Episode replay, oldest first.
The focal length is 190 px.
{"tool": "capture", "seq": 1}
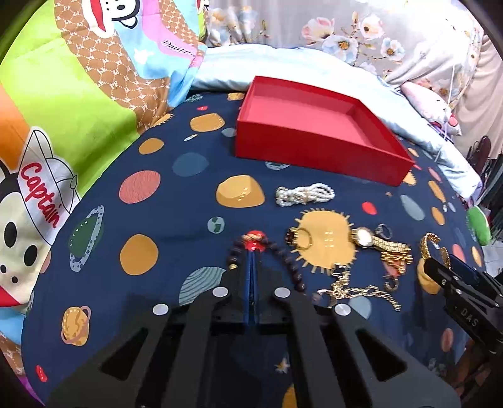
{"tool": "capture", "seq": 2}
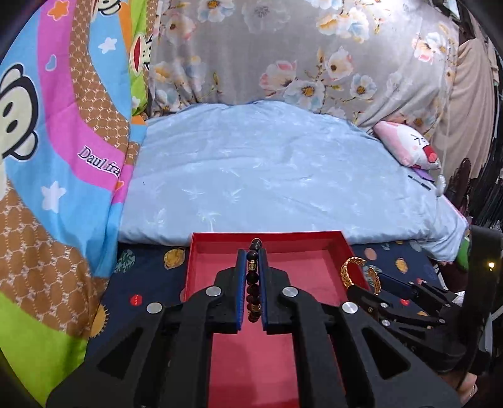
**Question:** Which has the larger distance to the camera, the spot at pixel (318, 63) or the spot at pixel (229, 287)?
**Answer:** the spot at pixel (318, 63)

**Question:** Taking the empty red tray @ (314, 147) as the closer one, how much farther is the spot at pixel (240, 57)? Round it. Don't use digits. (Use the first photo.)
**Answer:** thirty-nine centimetres

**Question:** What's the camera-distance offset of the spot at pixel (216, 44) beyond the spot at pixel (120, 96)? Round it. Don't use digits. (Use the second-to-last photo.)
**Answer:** sixty-two centimetres

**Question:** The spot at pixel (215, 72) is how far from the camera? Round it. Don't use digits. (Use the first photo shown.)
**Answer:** thirty-seven centimetres

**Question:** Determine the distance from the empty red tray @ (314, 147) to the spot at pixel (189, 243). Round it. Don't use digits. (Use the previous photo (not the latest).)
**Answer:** sixteen centimetres

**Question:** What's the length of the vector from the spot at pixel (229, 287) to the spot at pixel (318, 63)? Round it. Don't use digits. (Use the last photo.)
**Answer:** one hundred two centimetres

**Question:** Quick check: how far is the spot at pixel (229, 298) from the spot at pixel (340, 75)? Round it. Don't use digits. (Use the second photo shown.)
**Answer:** one hundred eight centimetres

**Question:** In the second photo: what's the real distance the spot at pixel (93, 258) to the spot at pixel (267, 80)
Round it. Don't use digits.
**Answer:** ninety-seven centimetres

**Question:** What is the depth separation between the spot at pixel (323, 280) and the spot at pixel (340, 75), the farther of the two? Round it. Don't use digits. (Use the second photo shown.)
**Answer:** forty-eight centimetres

